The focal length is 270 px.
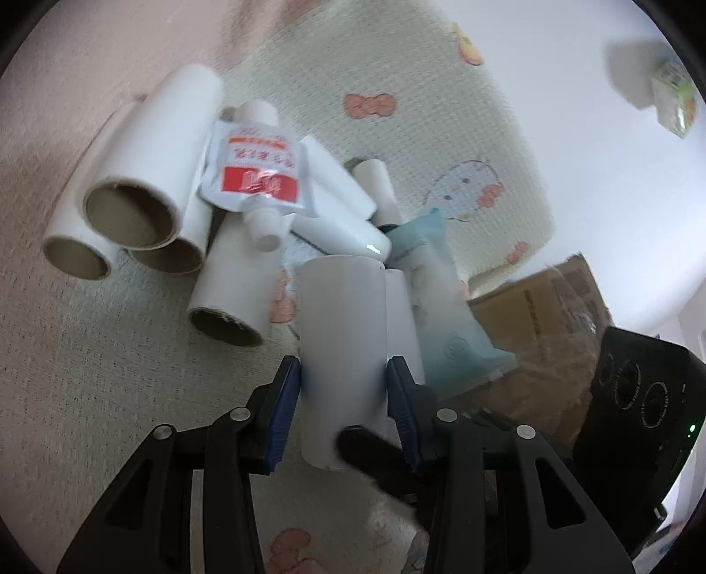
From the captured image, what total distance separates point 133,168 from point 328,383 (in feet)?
0.360

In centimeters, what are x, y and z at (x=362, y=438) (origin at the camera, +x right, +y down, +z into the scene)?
(0.6, 6.0, 10.2)

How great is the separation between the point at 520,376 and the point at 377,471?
17.0 cm

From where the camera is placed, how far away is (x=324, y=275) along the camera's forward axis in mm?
110

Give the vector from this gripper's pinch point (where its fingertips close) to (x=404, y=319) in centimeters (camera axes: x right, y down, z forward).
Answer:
(4.3, -1.5, 7.3)

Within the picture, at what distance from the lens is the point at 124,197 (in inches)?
3.28

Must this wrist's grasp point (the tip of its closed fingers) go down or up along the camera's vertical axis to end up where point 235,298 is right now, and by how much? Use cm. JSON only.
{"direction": "up", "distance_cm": 3.2}

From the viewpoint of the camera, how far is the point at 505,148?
0.947 ft

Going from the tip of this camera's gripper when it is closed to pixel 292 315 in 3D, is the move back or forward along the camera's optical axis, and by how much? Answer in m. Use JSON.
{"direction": "forward", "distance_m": 0.056}

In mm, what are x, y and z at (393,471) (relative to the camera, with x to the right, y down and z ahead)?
(18, 70, 90)

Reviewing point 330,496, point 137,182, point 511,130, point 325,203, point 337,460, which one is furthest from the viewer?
point 511,130

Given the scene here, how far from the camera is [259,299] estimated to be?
13.3 centimetres

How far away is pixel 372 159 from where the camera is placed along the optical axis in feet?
0.989

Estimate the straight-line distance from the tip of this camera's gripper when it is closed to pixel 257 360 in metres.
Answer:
0.061

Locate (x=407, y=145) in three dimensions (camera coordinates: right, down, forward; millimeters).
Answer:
(74, -185, 298)

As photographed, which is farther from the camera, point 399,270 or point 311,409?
point 399,270

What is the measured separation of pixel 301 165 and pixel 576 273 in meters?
0.254

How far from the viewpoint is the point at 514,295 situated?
0.228m

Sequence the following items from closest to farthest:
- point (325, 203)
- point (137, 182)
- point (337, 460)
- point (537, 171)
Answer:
point (137, 182) < point (337, 460) < point (325, 203) < point (537, 171)

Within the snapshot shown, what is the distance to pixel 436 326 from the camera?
215mm

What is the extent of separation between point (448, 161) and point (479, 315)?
209mm

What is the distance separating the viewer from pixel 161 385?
106 millimetres

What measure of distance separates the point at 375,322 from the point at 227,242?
0.085 meters

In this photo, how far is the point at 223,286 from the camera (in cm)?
12.1

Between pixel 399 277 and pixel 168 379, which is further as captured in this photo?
pixel 399 277

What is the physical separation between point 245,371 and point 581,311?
0.266m

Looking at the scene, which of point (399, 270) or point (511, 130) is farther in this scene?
point (511, 130)
